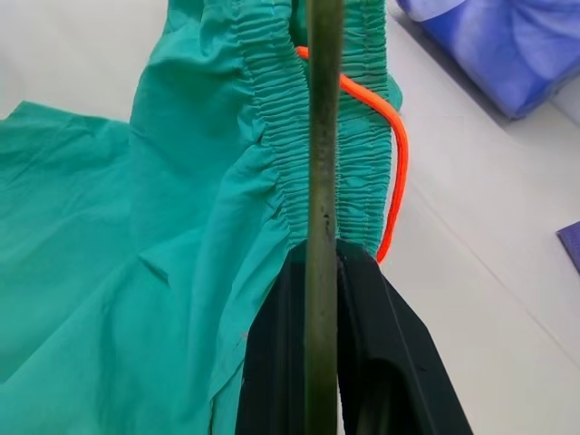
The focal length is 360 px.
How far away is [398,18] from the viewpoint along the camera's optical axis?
0.50 m

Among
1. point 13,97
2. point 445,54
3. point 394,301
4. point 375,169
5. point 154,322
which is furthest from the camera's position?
point 445,54

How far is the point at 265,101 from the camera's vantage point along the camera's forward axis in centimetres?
11.1

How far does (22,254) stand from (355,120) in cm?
18.0

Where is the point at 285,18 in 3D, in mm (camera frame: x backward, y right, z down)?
(-102, -1, -57)

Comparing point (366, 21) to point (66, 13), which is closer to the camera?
point (366, 21)

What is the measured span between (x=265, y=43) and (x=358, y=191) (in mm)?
52

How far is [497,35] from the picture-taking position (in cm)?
42.0

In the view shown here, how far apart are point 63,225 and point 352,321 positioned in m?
0.19

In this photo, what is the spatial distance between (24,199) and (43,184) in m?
0.01

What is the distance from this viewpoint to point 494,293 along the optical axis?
29.6 cm

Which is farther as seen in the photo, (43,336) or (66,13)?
(66,13)

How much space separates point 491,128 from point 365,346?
0.47m

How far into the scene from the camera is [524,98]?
1.375 feet

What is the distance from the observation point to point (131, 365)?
0.15 m

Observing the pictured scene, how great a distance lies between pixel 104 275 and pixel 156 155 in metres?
0.06

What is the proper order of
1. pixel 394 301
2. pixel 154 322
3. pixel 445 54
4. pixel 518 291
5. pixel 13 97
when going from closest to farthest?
pixel 394 301, pixel 154 322, pixel 13 97, pixel 518 291, pixel 445 54

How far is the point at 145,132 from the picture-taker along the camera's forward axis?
0.15 meters

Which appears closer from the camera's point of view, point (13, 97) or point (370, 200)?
point (370, 200)

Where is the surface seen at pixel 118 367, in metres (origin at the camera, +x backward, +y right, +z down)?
(-0.146, -0.070, 0.062)

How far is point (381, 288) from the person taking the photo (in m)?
0.07

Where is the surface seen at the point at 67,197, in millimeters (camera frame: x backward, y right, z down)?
(-204, -128, -11)

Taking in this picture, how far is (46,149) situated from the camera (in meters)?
0.21
